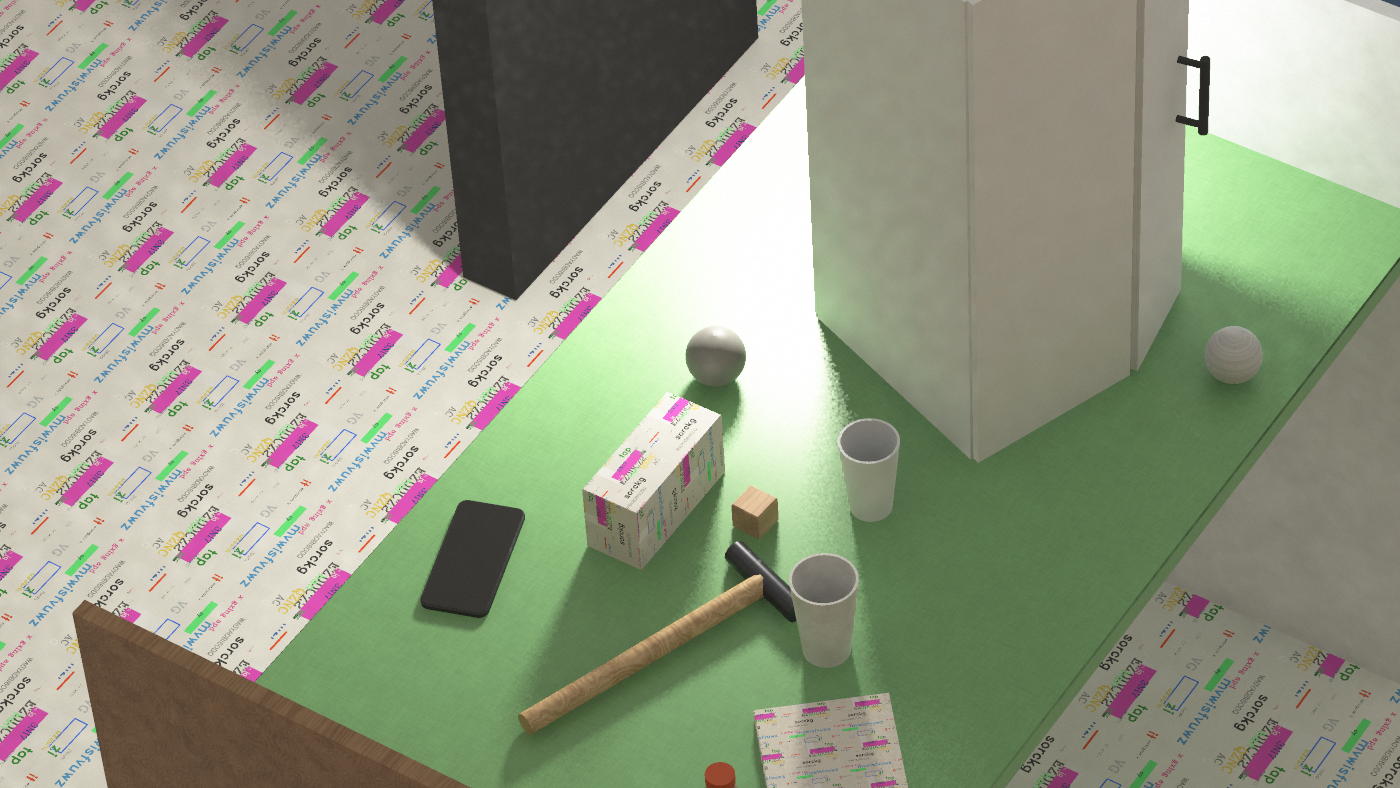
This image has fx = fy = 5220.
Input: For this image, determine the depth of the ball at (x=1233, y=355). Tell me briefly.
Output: About 5.64 m.
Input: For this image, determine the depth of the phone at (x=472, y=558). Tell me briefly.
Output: About 5.55 m.
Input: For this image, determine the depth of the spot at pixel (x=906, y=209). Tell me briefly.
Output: About 5.47 m.
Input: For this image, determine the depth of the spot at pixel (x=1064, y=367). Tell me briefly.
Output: About 5.62 m.
